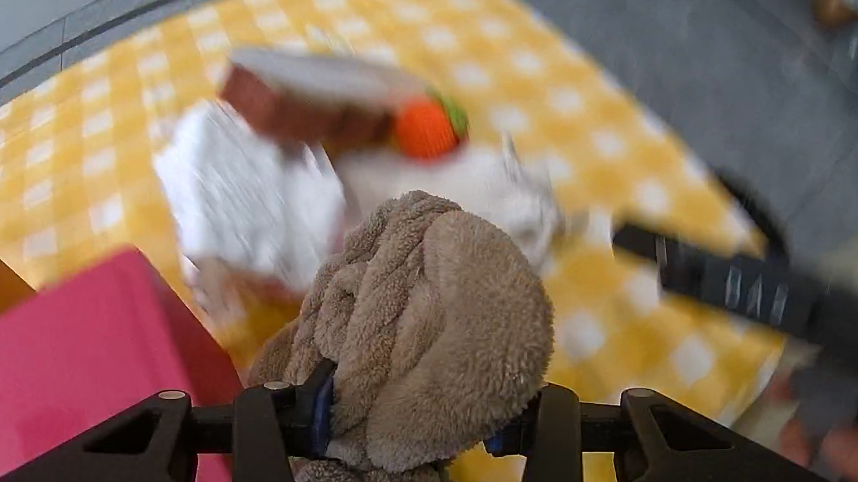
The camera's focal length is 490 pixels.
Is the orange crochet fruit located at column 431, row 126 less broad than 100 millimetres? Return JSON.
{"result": true}
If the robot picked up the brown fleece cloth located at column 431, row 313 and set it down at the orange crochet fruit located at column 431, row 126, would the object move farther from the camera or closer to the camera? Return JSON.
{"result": "farther"}
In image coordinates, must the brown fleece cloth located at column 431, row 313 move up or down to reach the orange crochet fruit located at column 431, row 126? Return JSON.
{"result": "up"}
